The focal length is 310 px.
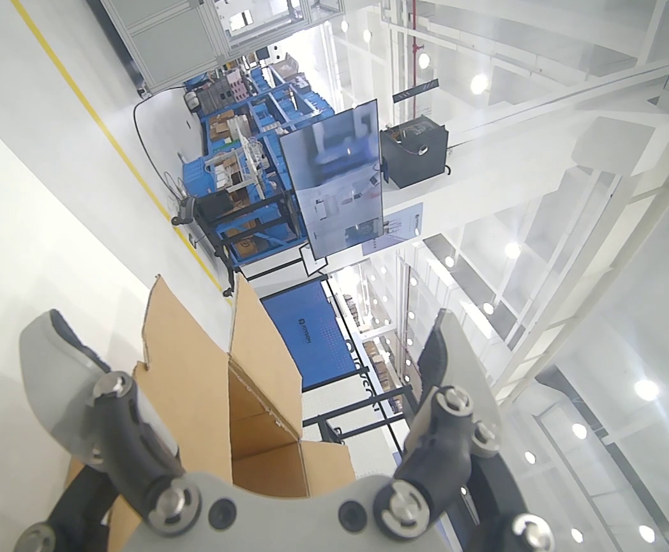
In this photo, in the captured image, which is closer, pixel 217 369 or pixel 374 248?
pixel 217 369

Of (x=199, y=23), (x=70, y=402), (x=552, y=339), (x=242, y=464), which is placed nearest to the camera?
(x=70, y=402)

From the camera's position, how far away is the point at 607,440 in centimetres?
461.9

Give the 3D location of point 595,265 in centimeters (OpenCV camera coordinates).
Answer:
(357.4, -13.8, 454.7)

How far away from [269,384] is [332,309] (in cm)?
363.7

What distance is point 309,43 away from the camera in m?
5.49

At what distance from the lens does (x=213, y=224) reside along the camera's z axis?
2784 millimetres

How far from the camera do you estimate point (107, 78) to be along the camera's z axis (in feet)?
6.76

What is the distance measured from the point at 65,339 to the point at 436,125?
4.19m

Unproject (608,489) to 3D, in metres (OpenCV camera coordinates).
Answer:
(4.180, 3.210, 4.583)

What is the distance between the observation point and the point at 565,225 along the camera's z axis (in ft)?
15.07

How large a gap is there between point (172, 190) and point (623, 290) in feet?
18.82

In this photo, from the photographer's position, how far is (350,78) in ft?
18.51

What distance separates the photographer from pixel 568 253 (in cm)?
467.2

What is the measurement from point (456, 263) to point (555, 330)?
5.841 feet

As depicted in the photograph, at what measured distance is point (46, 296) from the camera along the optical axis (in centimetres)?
25.7

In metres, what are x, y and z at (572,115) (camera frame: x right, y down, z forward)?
(2.758, -1.866, 3.884)

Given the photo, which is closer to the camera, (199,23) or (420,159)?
(199,23)

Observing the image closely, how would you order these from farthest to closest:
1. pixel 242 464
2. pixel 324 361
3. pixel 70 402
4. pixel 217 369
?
pixel 324 361, pixel 242 464, pixel 217 369, pixel 70 402

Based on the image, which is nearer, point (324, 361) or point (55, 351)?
point (55, 351)

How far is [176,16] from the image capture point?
2.43 meters

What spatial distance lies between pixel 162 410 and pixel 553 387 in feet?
22.49

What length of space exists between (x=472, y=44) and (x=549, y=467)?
663.8 centimetres
